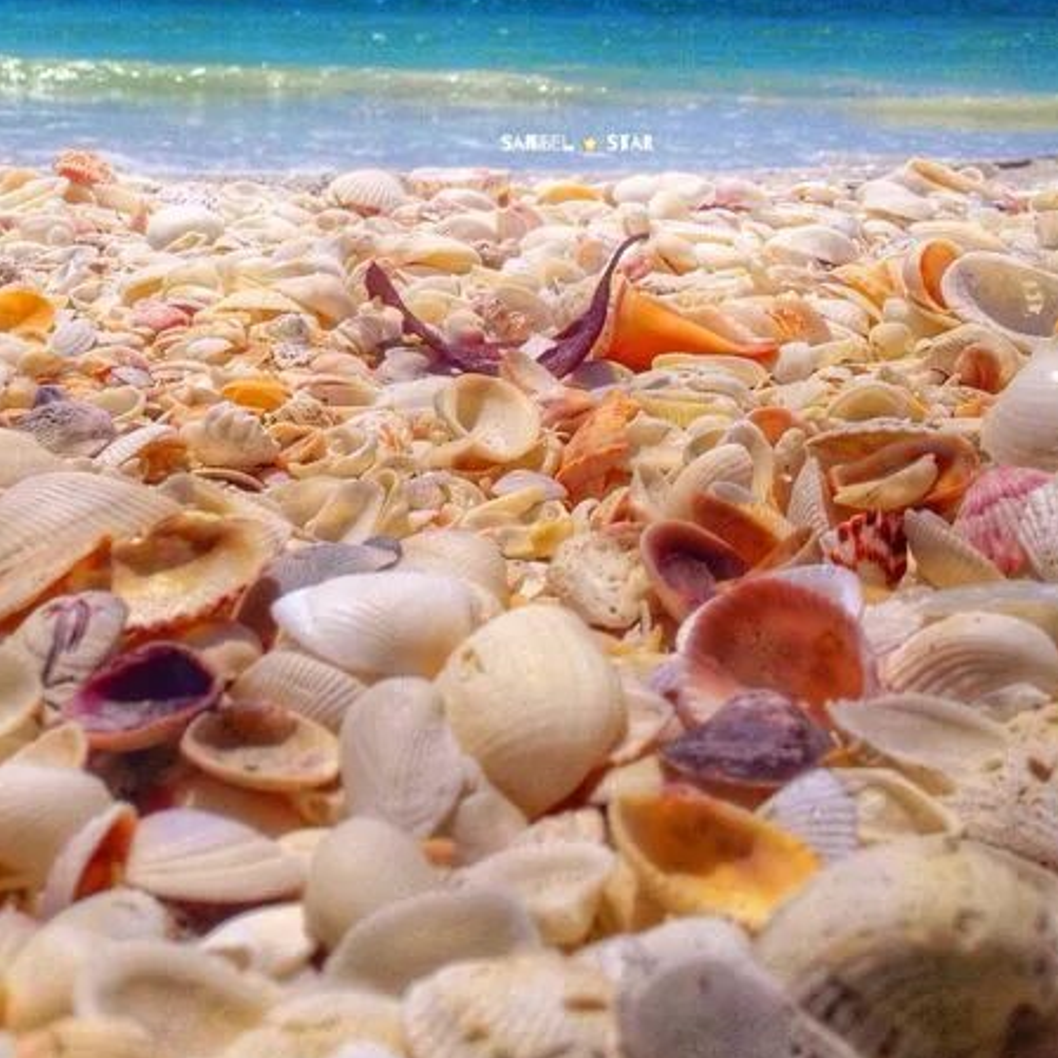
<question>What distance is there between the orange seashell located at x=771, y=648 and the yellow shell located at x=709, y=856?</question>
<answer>That's roughly 5.3 cm.</answer>
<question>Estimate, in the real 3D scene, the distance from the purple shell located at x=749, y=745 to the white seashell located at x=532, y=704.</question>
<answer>approx 2.9 cm</answer>
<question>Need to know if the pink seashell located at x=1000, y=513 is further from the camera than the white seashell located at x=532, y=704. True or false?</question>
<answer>True.</answer>
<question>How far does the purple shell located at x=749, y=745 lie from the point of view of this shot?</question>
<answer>Around 31.7 cm.</answer>
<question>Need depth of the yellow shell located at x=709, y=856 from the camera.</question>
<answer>Approximately 29.8 cm.</answer>
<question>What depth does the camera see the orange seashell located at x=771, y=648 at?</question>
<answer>I'd say 34.5 cm.</answer>
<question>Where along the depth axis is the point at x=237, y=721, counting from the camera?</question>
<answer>I'd say 32.4 cm.</answer>
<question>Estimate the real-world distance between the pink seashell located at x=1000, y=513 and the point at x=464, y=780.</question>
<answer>My estimate is 12.2 cm.</answer>
